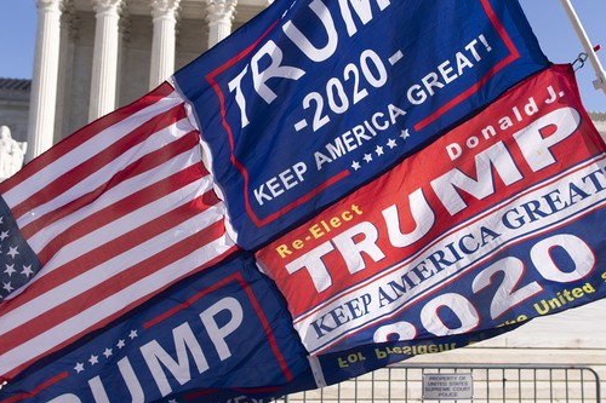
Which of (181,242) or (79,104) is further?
(79,104)

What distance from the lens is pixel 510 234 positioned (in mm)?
3234

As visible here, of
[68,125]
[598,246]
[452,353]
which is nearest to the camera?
[598,246]

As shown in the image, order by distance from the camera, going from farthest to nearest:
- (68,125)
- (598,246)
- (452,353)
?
(68,125) → (452,353) → (598,246)

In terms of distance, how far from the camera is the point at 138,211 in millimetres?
3574

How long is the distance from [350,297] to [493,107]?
1.06 metres

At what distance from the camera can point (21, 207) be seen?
142 inches

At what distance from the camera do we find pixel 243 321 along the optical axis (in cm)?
337

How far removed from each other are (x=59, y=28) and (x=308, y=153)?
40255 mm

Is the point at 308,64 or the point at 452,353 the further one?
the point at 452,353

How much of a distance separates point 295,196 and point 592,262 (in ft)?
4.29

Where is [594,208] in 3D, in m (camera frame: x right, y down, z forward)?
(1.23, 0.03, 3.14)

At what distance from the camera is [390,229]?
3349 mm

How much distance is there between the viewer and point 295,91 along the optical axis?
3490 millimetres

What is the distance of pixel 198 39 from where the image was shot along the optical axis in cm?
4614

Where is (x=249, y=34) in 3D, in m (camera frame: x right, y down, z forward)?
(-0.26, -0.80, 3.58)

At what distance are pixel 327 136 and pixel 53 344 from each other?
5.12ft

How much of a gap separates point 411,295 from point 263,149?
95 cm

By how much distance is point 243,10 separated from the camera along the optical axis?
41.6m

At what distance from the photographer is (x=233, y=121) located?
11.6 ft

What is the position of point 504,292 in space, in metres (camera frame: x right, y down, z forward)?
(0.86, 0.39, 3.19)

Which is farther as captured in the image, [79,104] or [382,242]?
[79,104]

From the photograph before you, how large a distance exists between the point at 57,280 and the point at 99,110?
35775mm
